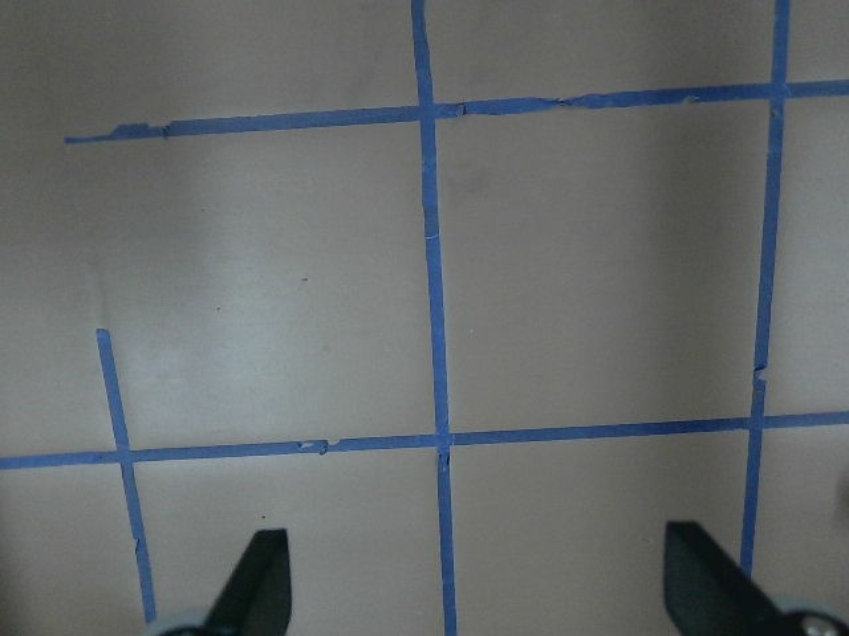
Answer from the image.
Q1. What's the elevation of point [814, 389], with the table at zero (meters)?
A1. Around 0.000 metres

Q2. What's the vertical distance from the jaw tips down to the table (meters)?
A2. Around 0.297 metres

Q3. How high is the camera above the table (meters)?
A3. Around 0.441 metres

